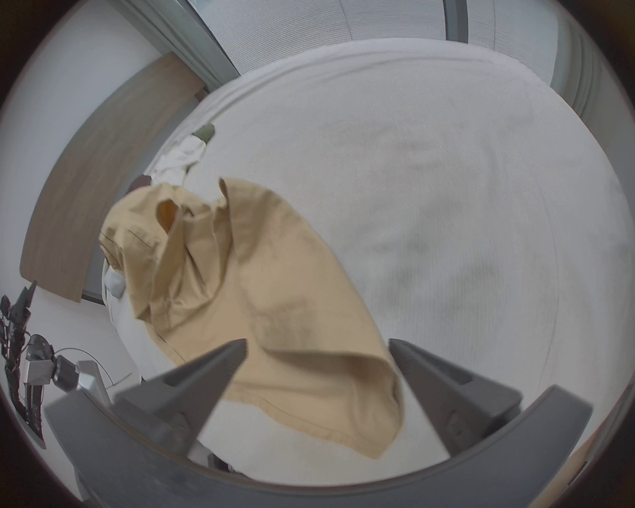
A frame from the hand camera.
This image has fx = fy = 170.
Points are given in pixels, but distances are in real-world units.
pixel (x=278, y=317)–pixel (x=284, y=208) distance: 10.3 cm
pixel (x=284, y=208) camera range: 16.6 cm
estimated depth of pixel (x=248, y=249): 16.1 cm
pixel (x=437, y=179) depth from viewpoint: 13.6 cm
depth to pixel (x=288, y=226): 16.2 cm
